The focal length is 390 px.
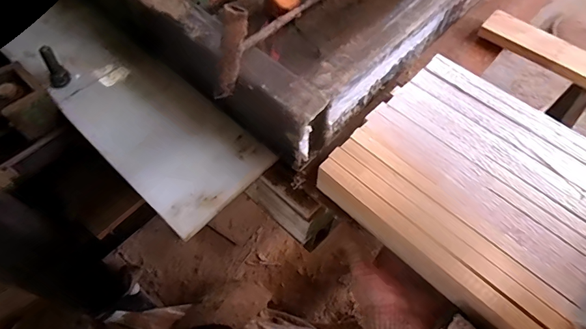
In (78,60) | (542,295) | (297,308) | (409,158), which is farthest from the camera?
(297,308)

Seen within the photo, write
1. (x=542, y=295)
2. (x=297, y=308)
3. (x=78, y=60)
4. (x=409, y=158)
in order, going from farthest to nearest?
(x=297, y=308) > (x=78, y=60) > (x=409, y=158) > (x=542, y=295)

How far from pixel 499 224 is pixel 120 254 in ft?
3.936

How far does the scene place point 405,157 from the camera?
464mm

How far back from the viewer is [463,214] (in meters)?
0.429

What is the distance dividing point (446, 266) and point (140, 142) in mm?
404

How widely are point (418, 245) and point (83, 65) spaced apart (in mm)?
543

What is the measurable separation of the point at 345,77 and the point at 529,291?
292mm

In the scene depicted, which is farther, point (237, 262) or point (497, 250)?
point (237, 262)

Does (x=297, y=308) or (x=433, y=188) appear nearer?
(x=433, y=188)

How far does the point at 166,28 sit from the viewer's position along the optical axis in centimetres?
50.5

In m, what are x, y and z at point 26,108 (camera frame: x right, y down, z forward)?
(-0.354, -0.075, 0.517)

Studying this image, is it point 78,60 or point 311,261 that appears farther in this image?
point 311,261

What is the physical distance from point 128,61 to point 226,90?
0.257 metres

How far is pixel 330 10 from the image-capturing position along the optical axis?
663 mm

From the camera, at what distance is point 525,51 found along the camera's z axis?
628mm

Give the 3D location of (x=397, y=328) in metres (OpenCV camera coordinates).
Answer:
(0.114, 0.179, 0.423)

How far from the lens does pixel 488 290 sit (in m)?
0.387

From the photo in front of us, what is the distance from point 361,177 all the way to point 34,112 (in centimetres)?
44.3

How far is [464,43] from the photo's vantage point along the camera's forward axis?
0.663 m

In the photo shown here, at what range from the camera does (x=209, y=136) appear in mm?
530

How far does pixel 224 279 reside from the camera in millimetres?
1239

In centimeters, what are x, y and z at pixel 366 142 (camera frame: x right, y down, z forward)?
(8.9, -2.6, 47.2)
